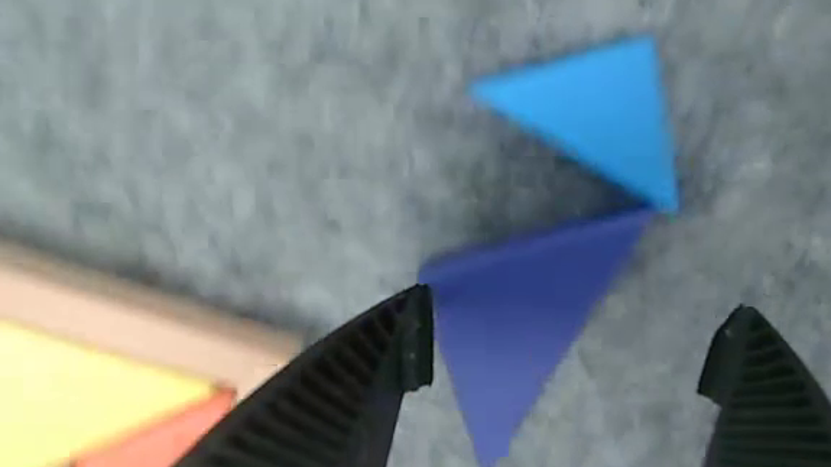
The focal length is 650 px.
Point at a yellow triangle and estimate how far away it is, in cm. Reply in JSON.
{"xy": [72, 398], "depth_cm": 13.2}
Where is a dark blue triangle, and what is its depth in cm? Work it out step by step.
Location: (515, 302)
Opposite edges: (435, 260), (569, 343)
Size in pixels = sqrt((569 - 435)**2 + (343 - 260)**2) = 158 px
True size ~ 3.2 cm
Distance from the camera = focal length * true size / size in pixels = 650 * 3.2 / 158 = 13.2 cm
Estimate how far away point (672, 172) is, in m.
0.128
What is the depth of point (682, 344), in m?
0.147
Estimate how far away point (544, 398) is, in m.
0.149
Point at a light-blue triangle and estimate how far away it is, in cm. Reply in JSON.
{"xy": [593, 101], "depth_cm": 12.5}
